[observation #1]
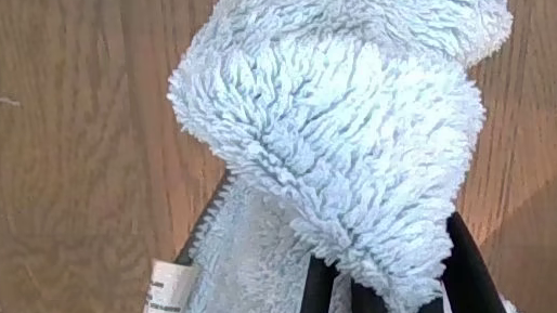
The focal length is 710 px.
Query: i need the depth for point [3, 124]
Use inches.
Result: 19.3 inches
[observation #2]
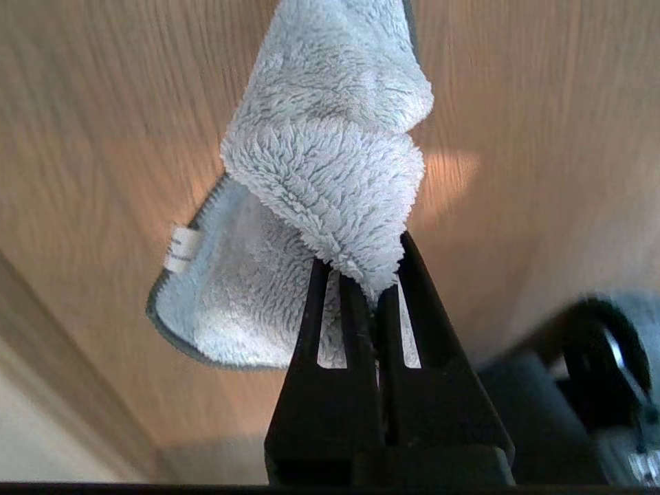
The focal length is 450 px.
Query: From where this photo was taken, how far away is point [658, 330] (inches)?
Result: 17.0 inches
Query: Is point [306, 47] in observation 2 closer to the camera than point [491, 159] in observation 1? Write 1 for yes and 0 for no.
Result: 1
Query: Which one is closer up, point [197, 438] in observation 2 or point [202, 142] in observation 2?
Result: point [202, 142] in observation 2
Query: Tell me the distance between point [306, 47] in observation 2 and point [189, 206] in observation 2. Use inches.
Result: 10.3 inches
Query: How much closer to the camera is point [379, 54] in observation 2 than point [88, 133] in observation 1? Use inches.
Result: 13.6 inches
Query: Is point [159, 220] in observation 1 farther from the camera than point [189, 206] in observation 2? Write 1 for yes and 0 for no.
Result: 1
